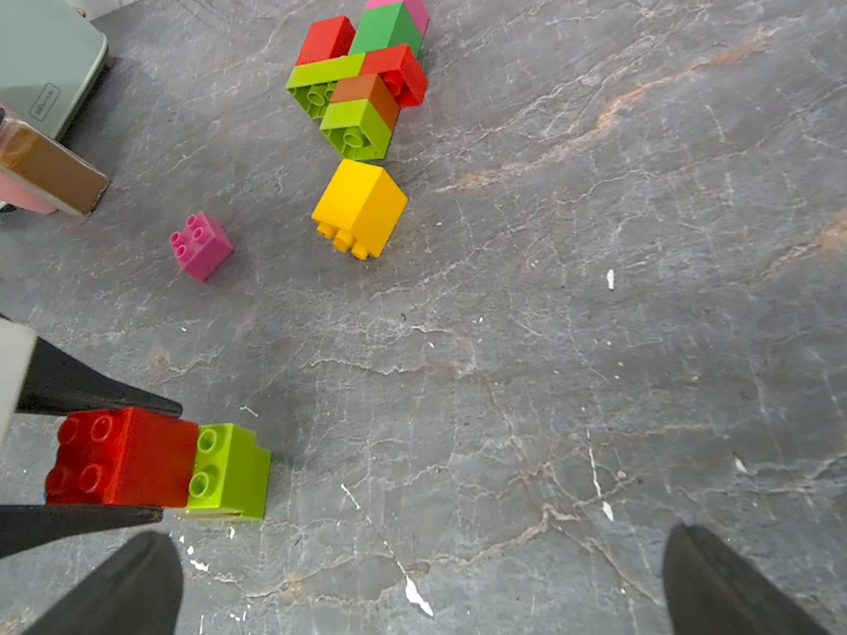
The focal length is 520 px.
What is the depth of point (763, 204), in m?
0.220
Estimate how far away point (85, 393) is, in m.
0.188
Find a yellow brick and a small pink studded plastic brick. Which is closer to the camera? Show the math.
Yellow brick: at (360, 206), depth ≈ 28.2 cm
Small pink studded plastic brick: at (199, 248), depth ≈ 35.3 cm
Compare the depths: 28.2 < 35.3
Closer: yellow brick
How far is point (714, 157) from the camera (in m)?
0.238
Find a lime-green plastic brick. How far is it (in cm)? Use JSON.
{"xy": [230, 474], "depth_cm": 23.2}
